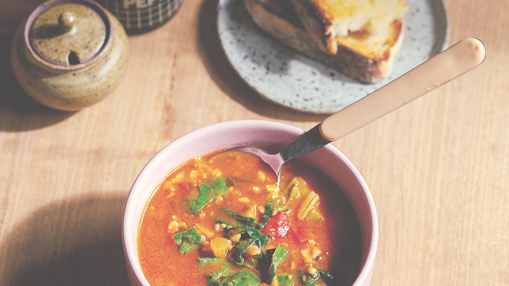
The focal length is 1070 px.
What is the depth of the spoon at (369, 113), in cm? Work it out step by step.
Edge pixels: (263, 162), (485, 57)
Actual size across the line of sight ≈ 17.0 cm
Size in pixels = √((485 - 263)² + (162 - 57)²) = 246 px
Distance = focal length · actual size / size in pixels = 1070 · 17.0 / 246 = 73.9 cm
